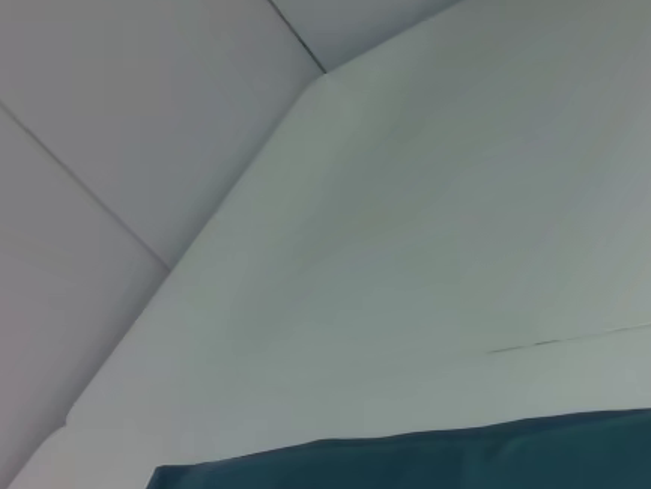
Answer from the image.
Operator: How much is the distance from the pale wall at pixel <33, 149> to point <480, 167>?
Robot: 0.507 m.
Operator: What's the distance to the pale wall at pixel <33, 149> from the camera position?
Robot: 0.981 m.
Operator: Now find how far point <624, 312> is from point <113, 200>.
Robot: 0.697 m.
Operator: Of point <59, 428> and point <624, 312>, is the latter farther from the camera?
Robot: Nope.
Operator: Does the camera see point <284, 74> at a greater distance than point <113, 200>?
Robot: Yep.
